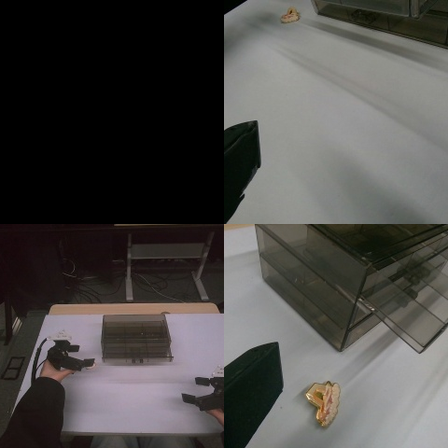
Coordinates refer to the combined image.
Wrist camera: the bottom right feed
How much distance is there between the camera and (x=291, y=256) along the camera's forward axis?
0.184 m

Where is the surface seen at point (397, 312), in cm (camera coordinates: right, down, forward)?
(4.3, -1.7, 13.7)

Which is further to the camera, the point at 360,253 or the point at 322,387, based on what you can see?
the point at 322,387

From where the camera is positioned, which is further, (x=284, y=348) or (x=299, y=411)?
(x=284, y=348)

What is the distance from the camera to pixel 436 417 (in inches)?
7.31

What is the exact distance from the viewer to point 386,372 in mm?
208

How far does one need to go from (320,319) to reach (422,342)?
0.341 feet

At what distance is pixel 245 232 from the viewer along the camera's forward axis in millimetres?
304

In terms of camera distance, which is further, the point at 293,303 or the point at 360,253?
the point at 293,303

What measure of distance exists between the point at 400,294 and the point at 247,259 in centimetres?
22.1

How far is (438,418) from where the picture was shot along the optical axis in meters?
0.186

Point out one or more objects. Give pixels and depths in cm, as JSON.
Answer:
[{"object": "small gold-rimmed pink enamel pin", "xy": [324, 402], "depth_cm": 17.2}]

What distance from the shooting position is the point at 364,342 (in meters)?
0.226

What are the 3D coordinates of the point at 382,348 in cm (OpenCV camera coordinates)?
(5.3, 1.4, 22.5)

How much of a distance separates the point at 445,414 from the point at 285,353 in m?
0.169

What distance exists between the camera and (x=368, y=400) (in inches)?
7.38

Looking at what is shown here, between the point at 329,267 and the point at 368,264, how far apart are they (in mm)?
36

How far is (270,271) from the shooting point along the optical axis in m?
0.229
